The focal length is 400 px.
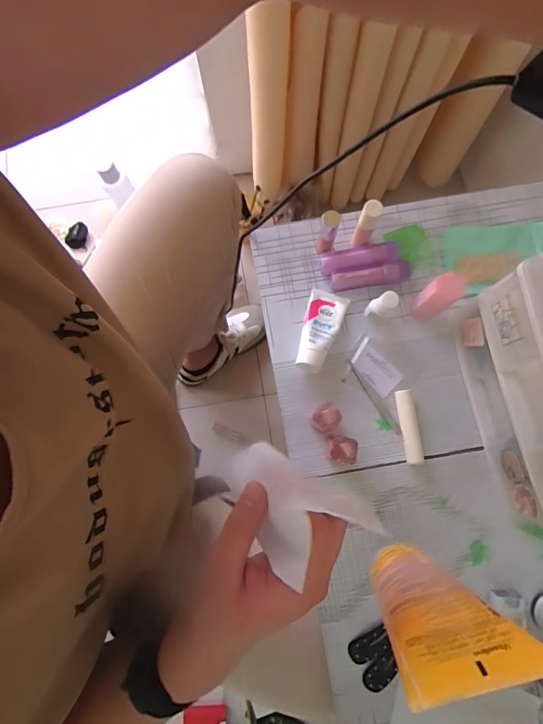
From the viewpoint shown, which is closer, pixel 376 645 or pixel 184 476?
pixel 376 645

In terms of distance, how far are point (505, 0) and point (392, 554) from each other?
391mm

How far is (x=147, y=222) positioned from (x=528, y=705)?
696 mm

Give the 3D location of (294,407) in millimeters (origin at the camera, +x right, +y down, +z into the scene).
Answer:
(26, 51, 444)

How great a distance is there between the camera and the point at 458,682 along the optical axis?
0.225 meters

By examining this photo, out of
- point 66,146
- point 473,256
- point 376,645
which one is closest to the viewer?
point 376,645

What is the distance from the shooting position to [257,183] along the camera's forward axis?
897 millimetres

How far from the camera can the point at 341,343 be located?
453 millimetres

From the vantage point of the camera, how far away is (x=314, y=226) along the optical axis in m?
0.485

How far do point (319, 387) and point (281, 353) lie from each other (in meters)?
0.058

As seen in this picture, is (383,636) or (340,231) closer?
(383,636)

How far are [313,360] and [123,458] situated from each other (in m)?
0.212

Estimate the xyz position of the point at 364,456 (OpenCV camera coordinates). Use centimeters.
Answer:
(10.2, 10.3, 43.3)

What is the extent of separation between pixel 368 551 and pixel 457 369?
220 millimetres

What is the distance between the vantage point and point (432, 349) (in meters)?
0.457

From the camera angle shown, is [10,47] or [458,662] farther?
[458,662]

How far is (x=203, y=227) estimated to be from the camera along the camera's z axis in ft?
1.923

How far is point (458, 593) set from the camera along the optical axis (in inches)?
11.57

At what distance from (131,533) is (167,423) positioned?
0.139m

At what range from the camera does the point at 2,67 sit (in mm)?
179

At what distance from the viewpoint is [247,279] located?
103.6cm

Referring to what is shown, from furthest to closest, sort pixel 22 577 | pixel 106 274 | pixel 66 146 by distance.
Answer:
pixel 66 146 → pixel 106 274 → pixel 22 577

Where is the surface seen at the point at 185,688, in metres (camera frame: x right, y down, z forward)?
(-0.063, 0.239, 0.292)
